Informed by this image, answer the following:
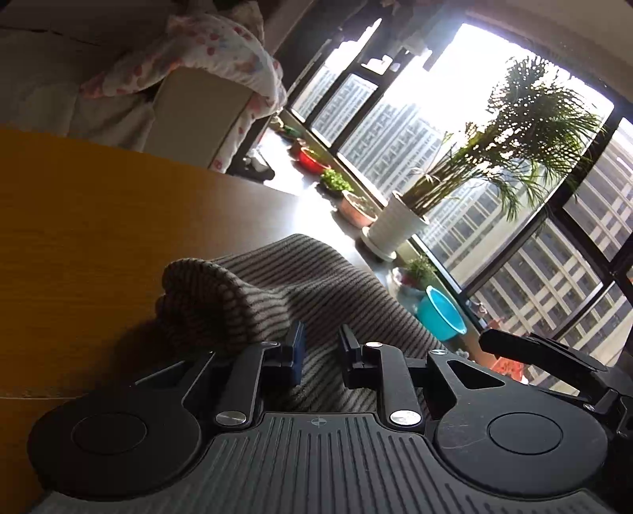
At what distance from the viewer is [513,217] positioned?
1.556 m

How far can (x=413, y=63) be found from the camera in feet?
7.329

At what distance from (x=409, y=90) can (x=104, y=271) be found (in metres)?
2.865

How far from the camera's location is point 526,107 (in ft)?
4.465

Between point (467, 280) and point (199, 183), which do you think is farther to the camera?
point (467, 280)

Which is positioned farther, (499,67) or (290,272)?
(499,67)

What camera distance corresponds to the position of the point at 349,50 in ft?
9.364

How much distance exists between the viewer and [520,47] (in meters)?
1.412

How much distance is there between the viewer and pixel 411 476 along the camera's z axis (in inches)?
1.67

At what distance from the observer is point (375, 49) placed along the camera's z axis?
2.196m

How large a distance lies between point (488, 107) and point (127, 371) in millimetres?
2317

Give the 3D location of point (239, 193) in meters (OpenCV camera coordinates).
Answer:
(-0.095, -0.084, 0.350)

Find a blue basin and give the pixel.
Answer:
(443,312)

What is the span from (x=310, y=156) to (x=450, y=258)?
154.0 cm

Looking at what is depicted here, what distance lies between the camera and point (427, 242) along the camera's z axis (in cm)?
213.5

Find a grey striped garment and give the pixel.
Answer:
(301, 285)

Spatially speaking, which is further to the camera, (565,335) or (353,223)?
(353,223)

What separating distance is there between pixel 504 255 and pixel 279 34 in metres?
1.799

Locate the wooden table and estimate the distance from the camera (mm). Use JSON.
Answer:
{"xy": [99, 222], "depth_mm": 181}

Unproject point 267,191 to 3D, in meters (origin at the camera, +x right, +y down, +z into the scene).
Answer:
(-0.069, -0.101, 0.407)
